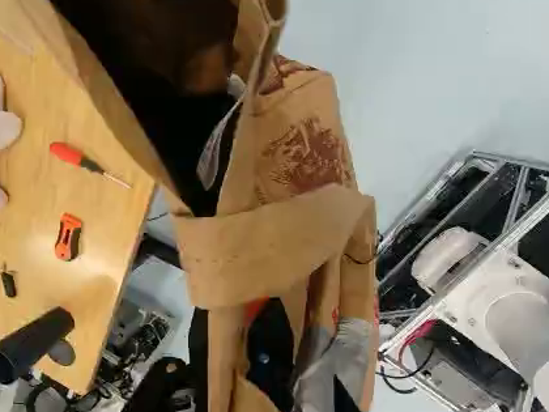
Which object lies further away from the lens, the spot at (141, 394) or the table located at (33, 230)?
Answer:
the table located at (33, 230)
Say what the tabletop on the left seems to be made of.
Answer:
The tabletop seems to be made of light-coloured wood.
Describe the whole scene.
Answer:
A brown paper bag with dark reddish-brown printing fills the middle of the view, close to the camera. To the left is a wooden table with a red and black screwdriver and an orange and black tool on it. On the right, a metal-framed structure holds white and dark parts and some cables, against a pale blue-grey surface.
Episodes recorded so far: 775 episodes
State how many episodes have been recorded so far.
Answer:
775 episodes
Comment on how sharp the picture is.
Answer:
The picture is somewhat soft and blurry, with little fine detail.
